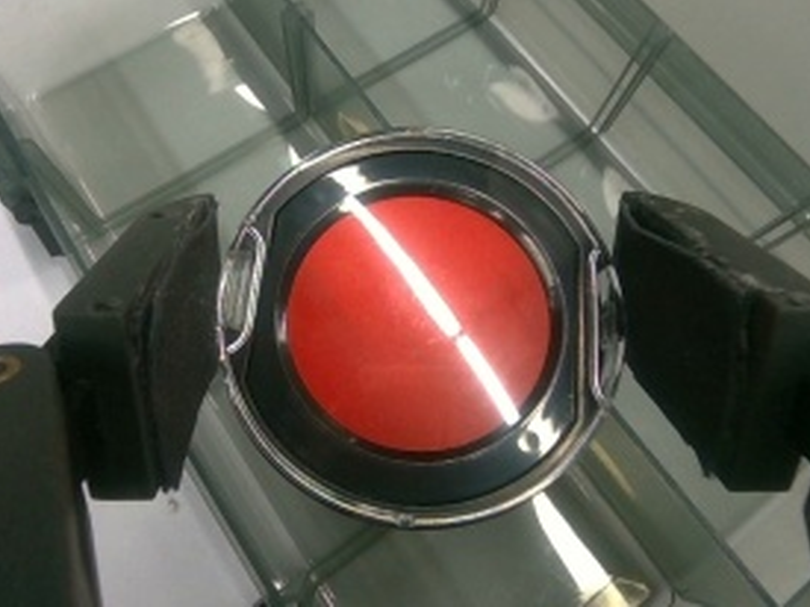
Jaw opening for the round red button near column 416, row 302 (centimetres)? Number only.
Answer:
4
